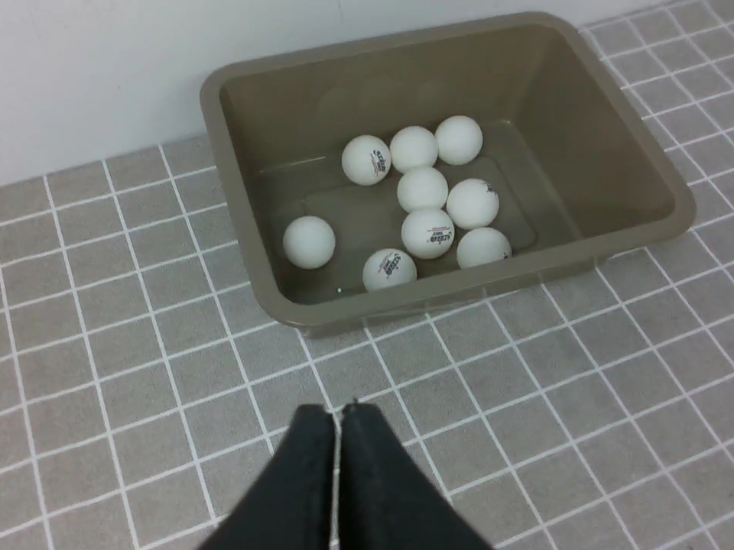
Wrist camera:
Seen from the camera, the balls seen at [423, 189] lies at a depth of 54.4 cm.
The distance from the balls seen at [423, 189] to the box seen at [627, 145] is 15.1 cm.
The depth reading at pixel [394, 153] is 56.8 cm.
